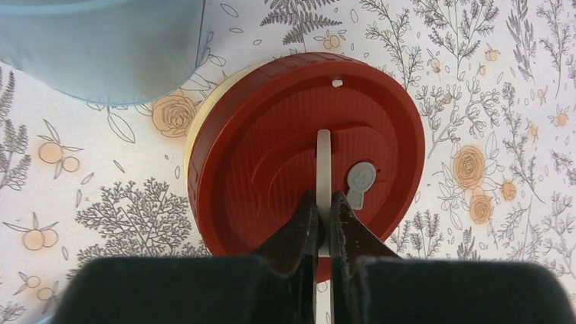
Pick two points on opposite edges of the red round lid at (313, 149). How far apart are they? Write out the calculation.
Real size ~ 10.7 cm
Endpoints: (189, 161), (423, 139)
Size in the image = sqrt((423 - 189)**2 + (161 - 139)**2) = 235 px
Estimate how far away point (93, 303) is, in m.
0.031
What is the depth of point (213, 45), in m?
0.213
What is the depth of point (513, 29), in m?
0.318
